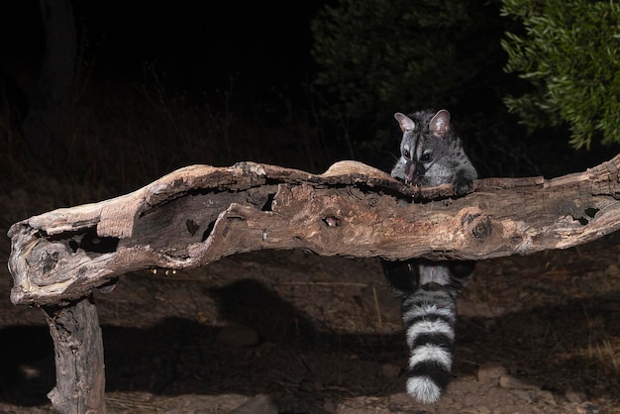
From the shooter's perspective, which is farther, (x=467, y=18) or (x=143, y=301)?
(x=467, y=18)

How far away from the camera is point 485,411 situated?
5441 millimetres

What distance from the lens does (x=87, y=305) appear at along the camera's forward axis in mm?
3824

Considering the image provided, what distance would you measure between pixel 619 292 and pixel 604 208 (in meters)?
2.97

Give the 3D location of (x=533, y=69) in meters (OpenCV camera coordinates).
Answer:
(1.52, -0.94, 6.39)

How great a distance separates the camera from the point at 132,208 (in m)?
3.50

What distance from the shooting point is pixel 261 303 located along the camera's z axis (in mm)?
6805

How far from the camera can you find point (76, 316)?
12.5 feet

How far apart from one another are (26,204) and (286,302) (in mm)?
2371

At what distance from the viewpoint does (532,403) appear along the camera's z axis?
550 centimetres

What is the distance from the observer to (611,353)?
6043 millimetres

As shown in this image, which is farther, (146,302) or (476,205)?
(146,302)

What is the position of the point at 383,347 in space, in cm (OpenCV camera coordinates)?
(50, 95, 635)

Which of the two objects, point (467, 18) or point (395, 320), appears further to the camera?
point (467, 18)

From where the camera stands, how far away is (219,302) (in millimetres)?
6727

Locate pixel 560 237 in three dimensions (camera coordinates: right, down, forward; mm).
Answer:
(1123, 136, 4199)

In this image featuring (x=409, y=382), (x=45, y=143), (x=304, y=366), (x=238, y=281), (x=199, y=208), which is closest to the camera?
(x=199, y=208)

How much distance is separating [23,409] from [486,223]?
2712 millimetres

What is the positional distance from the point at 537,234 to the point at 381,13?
4.64m

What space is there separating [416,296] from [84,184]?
4.01m

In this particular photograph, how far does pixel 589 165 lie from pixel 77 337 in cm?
691

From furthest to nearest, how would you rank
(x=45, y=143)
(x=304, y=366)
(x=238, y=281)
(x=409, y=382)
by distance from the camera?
(x=45, y=143), (x=238, y=281), (x=304, y=366), (x=409, y=382)

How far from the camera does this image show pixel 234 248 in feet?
12.2
